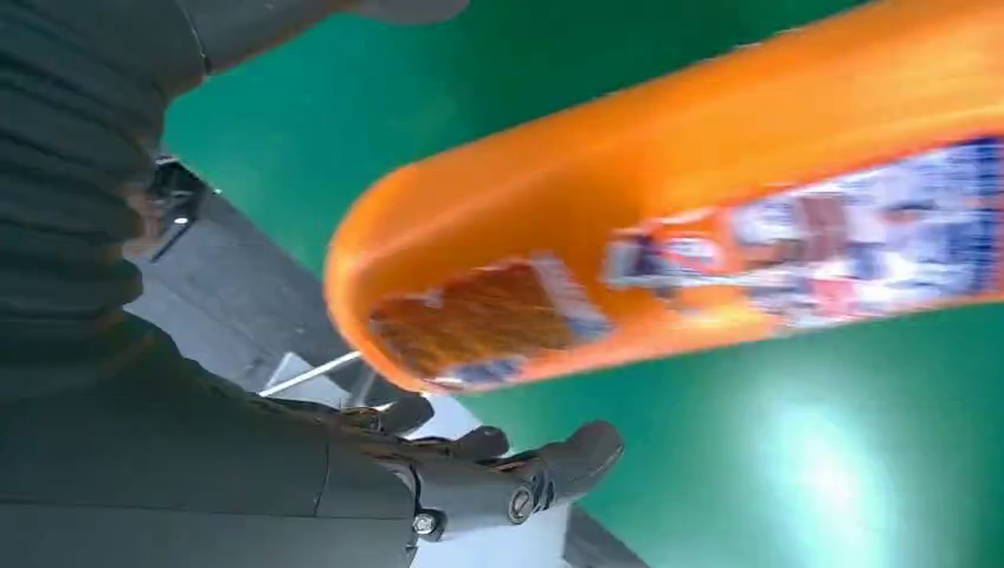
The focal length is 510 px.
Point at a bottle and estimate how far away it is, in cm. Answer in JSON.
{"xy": [662, 247], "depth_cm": 12.8}
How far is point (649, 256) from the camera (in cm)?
13.1
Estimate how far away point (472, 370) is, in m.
0.182
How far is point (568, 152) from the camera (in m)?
0.136
